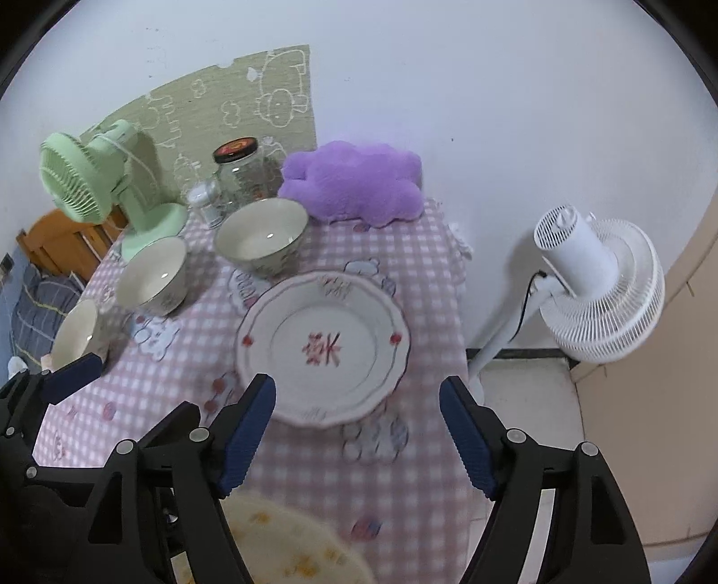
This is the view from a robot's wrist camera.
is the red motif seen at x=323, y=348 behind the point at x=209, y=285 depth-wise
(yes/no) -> No
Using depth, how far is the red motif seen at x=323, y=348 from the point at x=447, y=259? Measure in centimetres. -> Close to 21.4 cm.
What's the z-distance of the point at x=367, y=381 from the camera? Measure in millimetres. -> About 267 mm from the camera.
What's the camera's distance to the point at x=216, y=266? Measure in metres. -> Around 0.382 m.
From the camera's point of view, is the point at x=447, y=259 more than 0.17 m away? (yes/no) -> Yes
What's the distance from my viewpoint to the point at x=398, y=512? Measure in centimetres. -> I'd estimate 19.8 cm.
